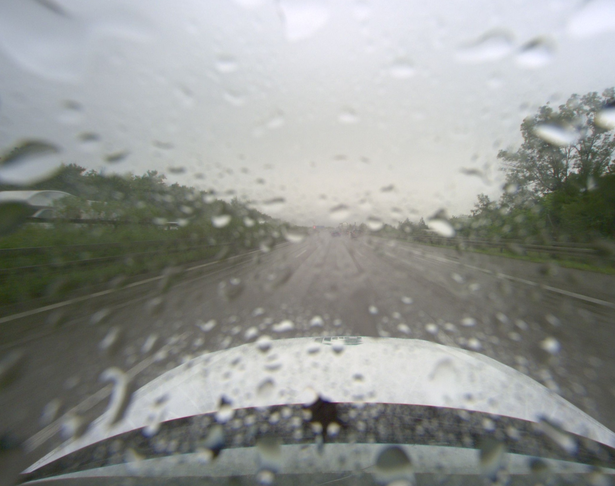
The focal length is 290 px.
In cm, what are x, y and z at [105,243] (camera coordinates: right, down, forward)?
(-695, -4, 1079)

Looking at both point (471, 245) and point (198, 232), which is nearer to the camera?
point (198, 232)

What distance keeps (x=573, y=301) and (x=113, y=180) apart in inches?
1896

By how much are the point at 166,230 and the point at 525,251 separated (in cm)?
1870

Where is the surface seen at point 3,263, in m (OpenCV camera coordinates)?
(-6.56, 0.41, 6.98)

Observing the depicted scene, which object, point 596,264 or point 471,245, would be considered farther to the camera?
point 471,245

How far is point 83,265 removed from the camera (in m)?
8.79

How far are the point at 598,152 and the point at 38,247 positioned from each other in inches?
1858

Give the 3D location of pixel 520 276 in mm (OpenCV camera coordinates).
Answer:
(6677, 1025, 8481)

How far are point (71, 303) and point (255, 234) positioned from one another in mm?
18784

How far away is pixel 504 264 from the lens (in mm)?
11165

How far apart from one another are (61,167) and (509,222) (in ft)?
144

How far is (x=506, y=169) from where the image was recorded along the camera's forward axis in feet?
121

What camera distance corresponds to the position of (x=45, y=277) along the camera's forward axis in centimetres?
750

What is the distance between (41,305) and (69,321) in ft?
4.38

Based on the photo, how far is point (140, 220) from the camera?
1452cm

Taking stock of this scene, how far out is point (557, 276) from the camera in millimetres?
8123

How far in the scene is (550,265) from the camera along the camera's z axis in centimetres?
1057

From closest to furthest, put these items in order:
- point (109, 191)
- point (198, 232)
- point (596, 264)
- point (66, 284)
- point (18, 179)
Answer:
point (66, 284) < point (596, 264) < point (198, 232) < point (18, 179) < point (109, 191)

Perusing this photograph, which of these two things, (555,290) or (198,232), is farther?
(198,232)

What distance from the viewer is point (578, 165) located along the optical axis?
33.1 metres

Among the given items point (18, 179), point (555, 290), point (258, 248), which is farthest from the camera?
point (18, 179)

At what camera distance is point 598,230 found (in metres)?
11.6
